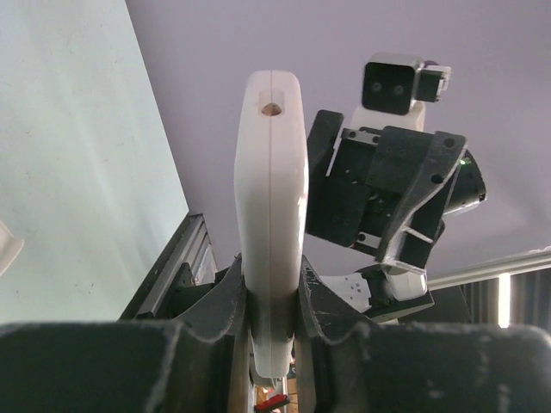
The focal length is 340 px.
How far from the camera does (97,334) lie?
0.110ft

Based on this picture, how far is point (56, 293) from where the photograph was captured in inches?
11.38

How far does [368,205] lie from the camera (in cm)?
27.0

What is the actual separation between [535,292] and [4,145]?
349.2 centimetres

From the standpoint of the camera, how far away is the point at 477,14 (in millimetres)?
663

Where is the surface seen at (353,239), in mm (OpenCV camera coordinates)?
(58, 24, 261)

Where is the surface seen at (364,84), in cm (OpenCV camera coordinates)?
(7.1, -10.3, 27.6)

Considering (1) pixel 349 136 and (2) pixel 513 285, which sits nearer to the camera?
(1) pixel 349 136

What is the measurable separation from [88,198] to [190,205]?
0.434 meters

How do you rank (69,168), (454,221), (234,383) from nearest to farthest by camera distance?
1. (234,383)
2. (69,168)
3. (454,221)

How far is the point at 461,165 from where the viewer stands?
11.90 inches

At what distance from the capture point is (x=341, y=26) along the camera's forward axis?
67.0 cm

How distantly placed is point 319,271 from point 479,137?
19.08 inches

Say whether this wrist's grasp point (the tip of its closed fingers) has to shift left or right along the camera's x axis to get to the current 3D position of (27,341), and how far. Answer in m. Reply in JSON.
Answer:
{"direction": "left", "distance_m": 0.023}

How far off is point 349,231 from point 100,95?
372mm

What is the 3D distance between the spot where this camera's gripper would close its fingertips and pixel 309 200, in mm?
121

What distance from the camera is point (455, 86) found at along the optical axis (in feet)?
2.327

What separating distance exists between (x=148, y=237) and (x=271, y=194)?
0.470 meters

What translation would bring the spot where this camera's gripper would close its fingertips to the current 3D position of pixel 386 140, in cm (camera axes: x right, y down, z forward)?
(8.5, -7.1, 11.0)

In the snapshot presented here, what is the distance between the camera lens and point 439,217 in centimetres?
22.9

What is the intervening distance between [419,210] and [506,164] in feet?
2.296

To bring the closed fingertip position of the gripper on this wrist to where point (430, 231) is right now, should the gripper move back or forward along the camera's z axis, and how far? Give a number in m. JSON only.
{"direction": "forward", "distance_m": 0.078}

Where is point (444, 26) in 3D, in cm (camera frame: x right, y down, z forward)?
(33.5, -36.8, 67.0)

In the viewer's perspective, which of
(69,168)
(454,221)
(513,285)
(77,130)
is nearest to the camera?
(69,168)

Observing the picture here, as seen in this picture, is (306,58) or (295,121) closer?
(295,121)

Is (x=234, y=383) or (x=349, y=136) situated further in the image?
(x=349, y=136)

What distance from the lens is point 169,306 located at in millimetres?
498
